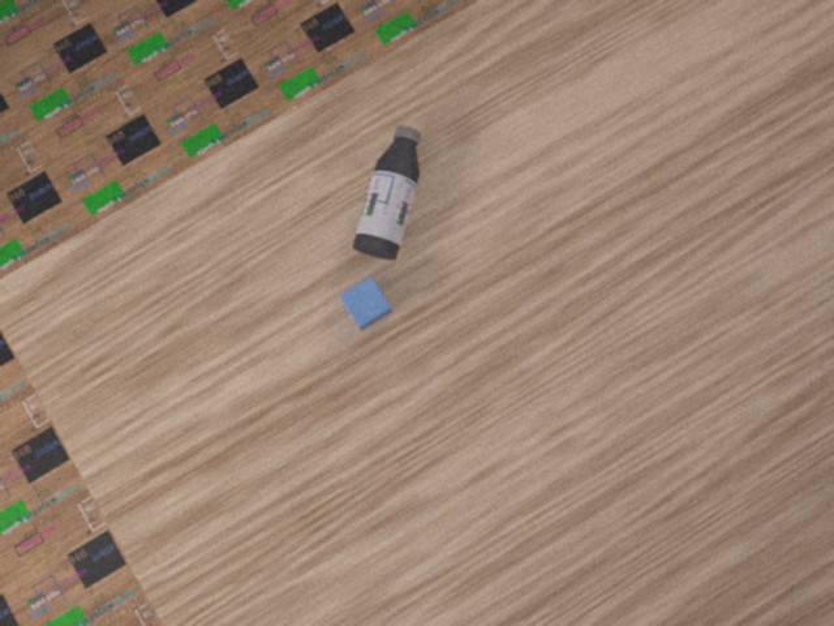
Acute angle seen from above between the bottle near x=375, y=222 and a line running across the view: 75°
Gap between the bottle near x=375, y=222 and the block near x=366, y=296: 2.8 cm
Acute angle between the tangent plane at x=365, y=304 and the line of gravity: 90°
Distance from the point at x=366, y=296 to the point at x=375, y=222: 8.3 cm
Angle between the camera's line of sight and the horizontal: 84°
